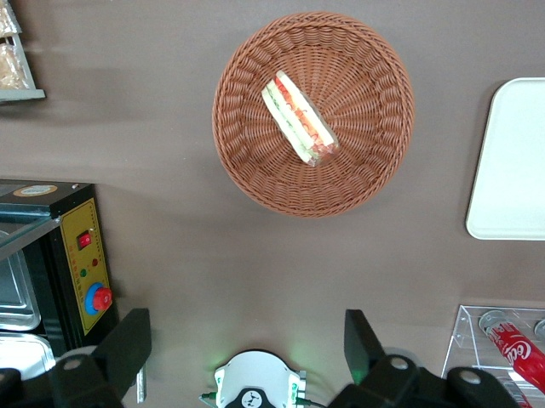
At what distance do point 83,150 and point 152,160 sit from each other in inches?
4.81

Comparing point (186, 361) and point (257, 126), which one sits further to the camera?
point (186, 361)

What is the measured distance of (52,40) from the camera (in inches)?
20.20

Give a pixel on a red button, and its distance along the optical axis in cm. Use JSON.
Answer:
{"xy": [84, 240], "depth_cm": 56.7}

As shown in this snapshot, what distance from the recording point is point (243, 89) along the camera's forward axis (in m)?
0.503

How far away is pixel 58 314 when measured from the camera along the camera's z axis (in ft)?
1.783

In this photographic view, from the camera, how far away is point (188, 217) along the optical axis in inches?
24.03

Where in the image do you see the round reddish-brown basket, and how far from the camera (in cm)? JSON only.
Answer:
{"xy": [248, 162], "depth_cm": 54.4}

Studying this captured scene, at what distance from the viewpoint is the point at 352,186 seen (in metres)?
0.535

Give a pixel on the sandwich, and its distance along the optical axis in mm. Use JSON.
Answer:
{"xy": [298, 119], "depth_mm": 440}

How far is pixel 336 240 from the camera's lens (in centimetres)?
60.9

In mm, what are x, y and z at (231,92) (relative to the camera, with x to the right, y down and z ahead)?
(-64, -171, 485)

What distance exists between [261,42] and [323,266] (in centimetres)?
39.8

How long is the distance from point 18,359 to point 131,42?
60.0 cm

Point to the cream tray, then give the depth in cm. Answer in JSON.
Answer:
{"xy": [515, 162], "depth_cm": 53.7}

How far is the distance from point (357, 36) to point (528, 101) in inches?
11.50

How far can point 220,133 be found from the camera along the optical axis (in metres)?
0.494

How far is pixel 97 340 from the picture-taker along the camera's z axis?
630 millimetres

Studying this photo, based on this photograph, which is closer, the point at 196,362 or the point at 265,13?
the point at 265,13

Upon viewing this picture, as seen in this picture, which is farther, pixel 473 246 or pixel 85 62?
pixel 473 246

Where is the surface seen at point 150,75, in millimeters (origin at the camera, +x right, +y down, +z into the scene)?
(-198, -212, 523)
